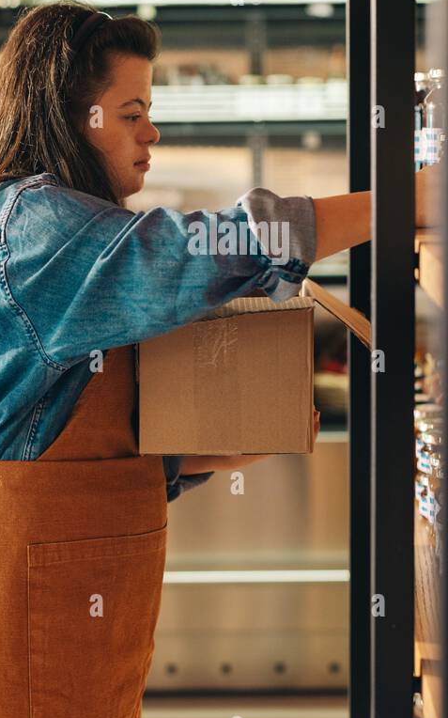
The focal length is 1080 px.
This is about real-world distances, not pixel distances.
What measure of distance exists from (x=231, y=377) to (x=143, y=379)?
0.44ft

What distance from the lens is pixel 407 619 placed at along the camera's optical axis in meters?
1.46

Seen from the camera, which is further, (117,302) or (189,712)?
(189,712)

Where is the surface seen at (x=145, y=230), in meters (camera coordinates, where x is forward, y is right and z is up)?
(1.46, -0.11, 0.17)

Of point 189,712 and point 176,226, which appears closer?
point 176,226

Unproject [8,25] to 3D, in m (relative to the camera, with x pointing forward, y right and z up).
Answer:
(3.43, -0.70, 1.08)

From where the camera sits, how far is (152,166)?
142 inches

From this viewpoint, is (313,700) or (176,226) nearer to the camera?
(176,226)

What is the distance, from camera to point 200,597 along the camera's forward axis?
135 inches

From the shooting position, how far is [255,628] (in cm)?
344

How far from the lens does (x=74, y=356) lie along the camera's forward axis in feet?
5.09

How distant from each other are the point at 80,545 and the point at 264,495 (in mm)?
1787

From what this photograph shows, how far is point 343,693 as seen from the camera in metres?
3.44

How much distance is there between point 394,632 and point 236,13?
2359 millimetres

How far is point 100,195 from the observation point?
173 cm

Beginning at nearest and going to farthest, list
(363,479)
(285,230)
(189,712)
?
(285,230)
(363,479)
(189,712)

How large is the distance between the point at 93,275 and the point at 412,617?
629 mm

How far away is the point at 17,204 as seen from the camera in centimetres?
155

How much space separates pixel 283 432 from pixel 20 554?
439 mm

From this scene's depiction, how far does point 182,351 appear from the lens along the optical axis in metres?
1.55

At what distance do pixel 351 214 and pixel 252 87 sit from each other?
6.49 feet

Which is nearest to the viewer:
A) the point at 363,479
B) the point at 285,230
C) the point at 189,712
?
the point at 285,230

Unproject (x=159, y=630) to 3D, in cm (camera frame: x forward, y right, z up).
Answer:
(343, -20, -84)
